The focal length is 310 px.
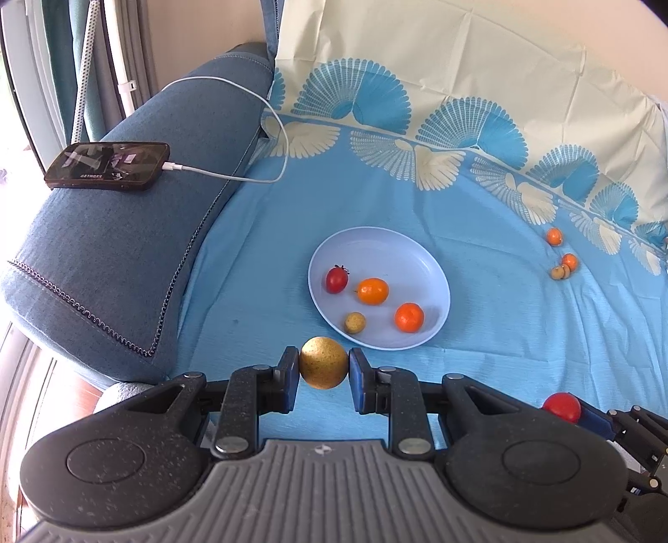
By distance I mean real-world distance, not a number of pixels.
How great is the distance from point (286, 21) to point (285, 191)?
0.388 m

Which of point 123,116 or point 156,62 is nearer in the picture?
point 123,116

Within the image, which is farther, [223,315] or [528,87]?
[528,87]

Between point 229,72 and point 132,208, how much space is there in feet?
1.268

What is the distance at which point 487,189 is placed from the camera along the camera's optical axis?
58.2 cm

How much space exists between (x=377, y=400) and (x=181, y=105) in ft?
1.532

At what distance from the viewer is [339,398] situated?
0.327 metres

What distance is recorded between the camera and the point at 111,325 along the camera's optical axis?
23.0 centimetres

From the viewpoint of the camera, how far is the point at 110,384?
0.256 m

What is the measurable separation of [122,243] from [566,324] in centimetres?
64.6

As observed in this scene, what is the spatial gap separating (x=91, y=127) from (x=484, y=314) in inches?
37.81

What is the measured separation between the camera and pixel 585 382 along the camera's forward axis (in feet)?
1.165

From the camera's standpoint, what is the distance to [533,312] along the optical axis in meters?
0.427

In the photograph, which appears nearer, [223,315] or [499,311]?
[223,315]

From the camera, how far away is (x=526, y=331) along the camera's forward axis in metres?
0.404

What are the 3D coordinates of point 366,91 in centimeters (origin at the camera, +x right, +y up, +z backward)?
(8.5, 39.9, -57.1)

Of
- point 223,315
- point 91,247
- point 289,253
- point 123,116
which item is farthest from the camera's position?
point 123,116

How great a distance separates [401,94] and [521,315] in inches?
19.53

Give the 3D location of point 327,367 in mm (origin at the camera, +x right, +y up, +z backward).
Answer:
(0, -37, -130)

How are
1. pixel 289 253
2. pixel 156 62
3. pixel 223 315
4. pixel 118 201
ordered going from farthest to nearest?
pixel 156 62, pixel 289 253, pixel 223 315, pixel 118 201

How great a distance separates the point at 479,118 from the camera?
568 mm

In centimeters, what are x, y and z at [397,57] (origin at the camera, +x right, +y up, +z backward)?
(14.7, 46.2, -51.2)

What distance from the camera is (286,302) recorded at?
38.7 cm
